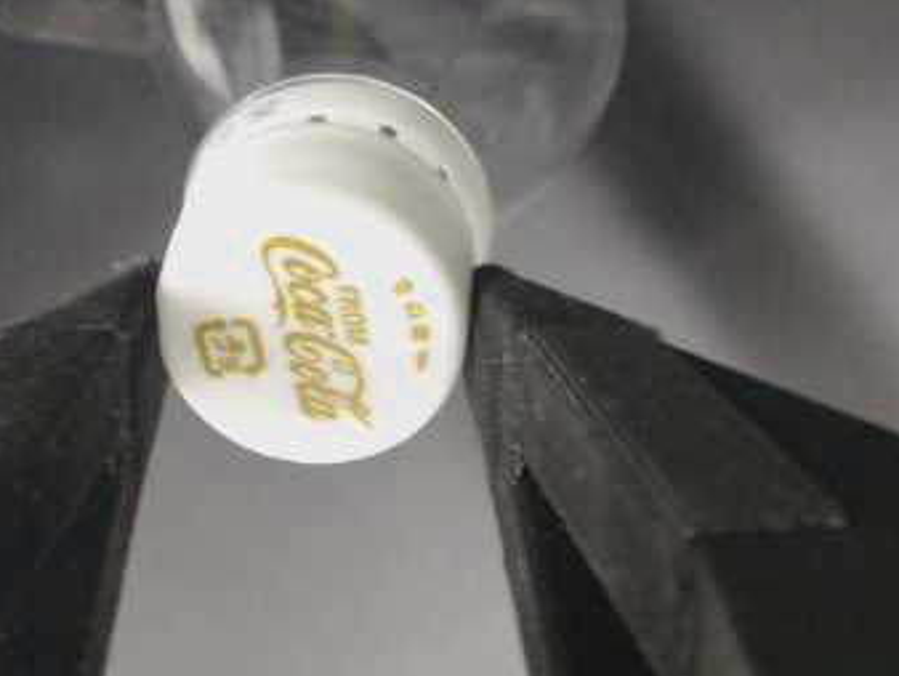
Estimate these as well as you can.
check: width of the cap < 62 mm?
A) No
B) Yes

B

